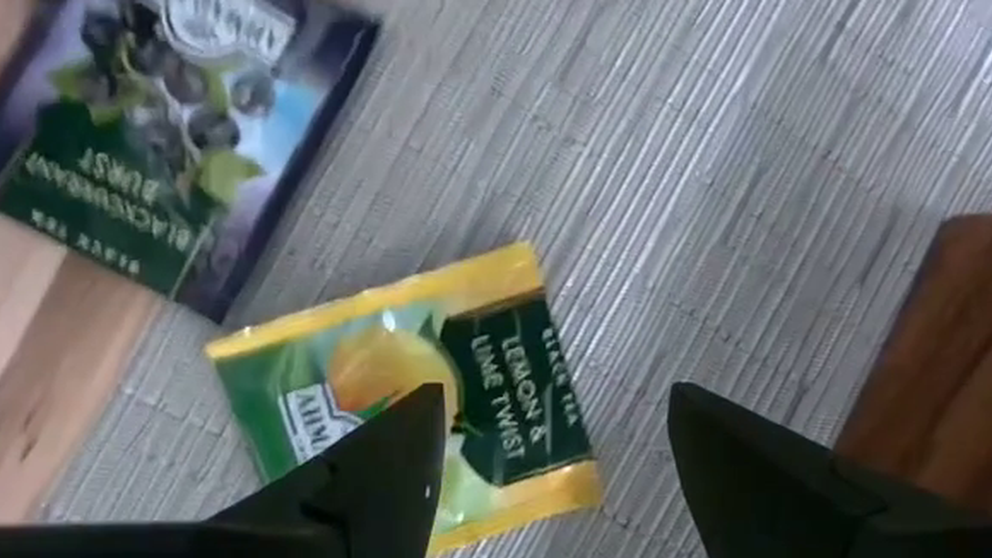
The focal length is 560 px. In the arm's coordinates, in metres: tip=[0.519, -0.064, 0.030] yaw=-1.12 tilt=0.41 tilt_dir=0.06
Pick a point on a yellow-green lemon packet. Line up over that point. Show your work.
Yellow-green lemon packet: at (510, 397)
Going straight down, the gripper lands at: (539, 388)
Gap right in the image ~ -0.007 m
Gap up in the image ~ -0.002 m
Image right, in the arm's axes = (cos(yaw), sin(yaw)) = (cos(-1.12), sin(-1.12)) = (0.436, -0.900)
Image up, in the arm's axes = (-sin(yaw), cos(yaw)) = (0.900, 0.436)
Move = gap right * image right + gap up * image up = -0.007 * (0.436, -0.900) + (-0.002) * (0.900, 0.436) = (-0.005, 0.005) m
New position = tip + move = (0.519, -0.064) + (-0.005, 0.005) = (0.514, -0.059) m
Length of the move = sqrt((-0.005)**2 + 0.005**2) = 0.007 m
Lined up before the move (within 0.02 m)? 0.007 < 0.02, so yes
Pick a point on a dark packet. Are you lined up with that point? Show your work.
Dark packet: at (146, 103)
Going straight down, the gripper lands at: (539, 388)
Gap right in the image ~ -0.086 m
Gap up in the image ~ 0.063 m
Image right, in the arm's axes = (cos(yaw), sin(yaw)) = (cos(-1.12), sin(-1.12)) = (0.436, -0.900)
Image up, in the arm's axes = (-sin(yaw), cos(yaw)) = (0.900, 0.436)
Move = gap right * image right + gap up * image up = -0.086 * (0.436, -0.900) + 0.063 * (0.900, 0.436) = (0.019, 0.105) m
New position = tip + move = (0.519, -0.064) + (0.019, 0.105) = (0.538, 0.041) m
Length of the move = sqrt(0.019**2 + 0.105**2) = 0.107 m
Lined up (within 0.02 m)? 0.107 >= 0.02, so no
